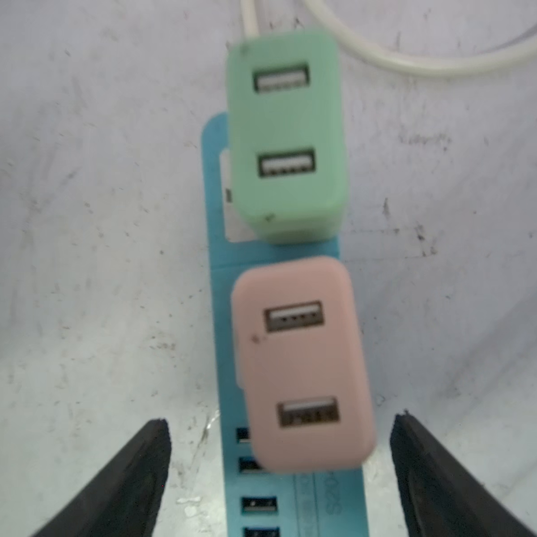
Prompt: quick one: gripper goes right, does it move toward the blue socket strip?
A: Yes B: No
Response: A

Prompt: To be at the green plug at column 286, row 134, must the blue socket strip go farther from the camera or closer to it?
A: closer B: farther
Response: A

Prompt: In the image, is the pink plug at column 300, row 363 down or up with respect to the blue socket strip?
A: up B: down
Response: A

